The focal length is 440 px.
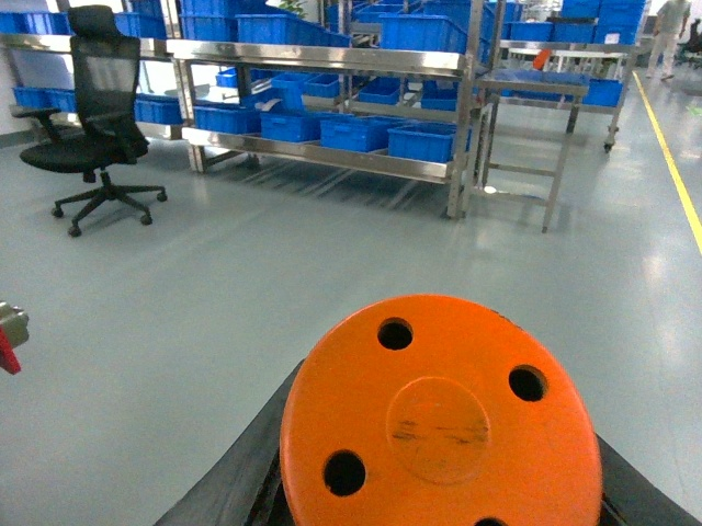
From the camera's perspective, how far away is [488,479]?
64mm

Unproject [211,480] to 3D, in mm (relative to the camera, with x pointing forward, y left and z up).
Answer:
(70, 23, -33)

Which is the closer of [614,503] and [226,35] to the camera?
[614,503]

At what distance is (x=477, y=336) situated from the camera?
0.224ft

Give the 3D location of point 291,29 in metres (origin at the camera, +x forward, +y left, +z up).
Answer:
(2.412, 0.368, 1.345)

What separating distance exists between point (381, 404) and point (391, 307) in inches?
0.60

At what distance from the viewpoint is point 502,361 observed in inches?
2.66

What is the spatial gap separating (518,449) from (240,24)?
2.876m

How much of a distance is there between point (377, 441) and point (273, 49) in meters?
2.747

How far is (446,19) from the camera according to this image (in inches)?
80.68

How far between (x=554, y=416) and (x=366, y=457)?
29 mm

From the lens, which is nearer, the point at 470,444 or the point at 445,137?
the point at 470,444

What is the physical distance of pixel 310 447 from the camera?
0.217 feet

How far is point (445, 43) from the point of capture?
2124mm

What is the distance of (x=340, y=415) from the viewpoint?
0.067 meters

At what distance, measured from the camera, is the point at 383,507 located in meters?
0.063

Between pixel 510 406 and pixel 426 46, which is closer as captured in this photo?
pixel 510 406

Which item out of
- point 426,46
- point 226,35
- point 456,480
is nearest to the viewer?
point 456,480

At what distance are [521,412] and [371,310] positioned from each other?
0.028m

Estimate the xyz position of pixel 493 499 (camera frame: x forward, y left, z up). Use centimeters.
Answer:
(6.3, -1.9, -3.2)

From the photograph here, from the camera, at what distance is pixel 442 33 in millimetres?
2088

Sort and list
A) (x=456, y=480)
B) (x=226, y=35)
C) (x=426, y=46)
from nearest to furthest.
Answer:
(x=456, y=480) → (x=426, y=46) → (x=226, y=35)

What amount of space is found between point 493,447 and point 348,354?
0.084 feet
